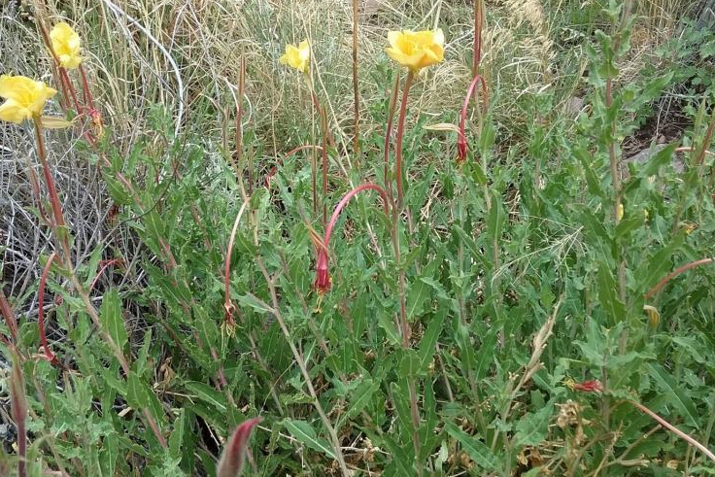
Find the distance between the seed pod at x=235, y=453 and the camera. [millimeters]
About 668 millimeters.

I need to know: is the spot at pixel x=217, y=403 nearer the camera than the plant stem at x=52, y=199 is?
no

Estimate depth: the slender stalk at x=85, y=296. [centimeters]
Roughly 92.9 centimeters from the viewpoint.

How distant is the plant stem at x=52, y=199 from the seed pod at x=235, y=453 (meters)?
The distance is about 0.306 meters.

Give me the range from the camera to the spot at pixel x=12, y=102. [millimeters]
891 millimeters, roughly.

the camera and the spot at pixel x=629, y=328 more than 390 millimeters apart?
yes

